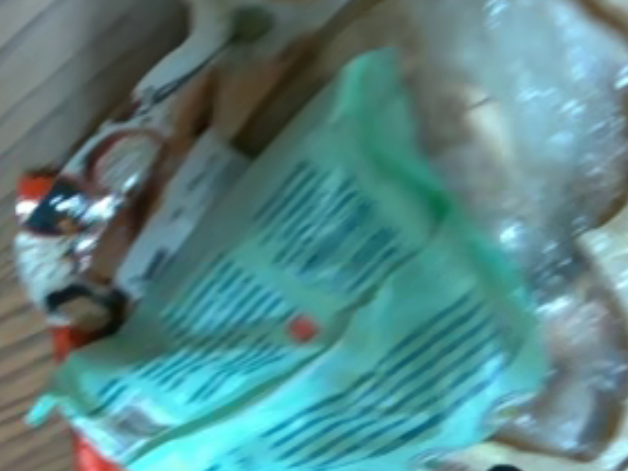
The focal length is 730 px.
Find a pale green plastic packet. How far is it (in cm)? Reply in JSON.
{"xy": [326, 355], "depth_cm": 15.0}
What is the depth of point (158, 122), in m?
0.168
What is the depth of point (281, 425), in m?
0.160
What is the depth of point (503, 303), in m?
0.139
